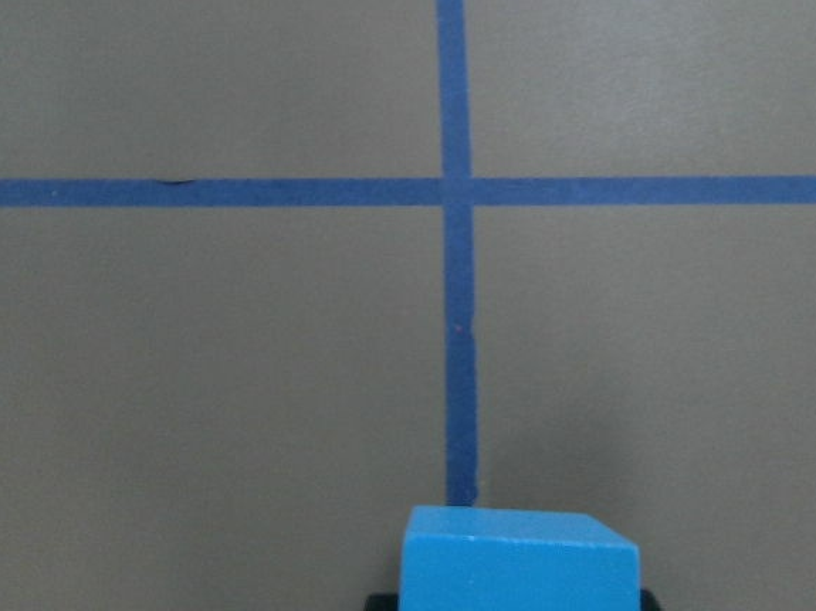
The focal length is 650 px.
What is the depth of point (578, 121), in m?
0.23
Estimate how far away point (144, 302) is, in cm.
21.4
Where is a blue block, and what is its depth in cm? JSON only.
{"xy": [471, 560], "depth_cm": 13.2}
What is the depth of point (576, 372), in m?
0.21
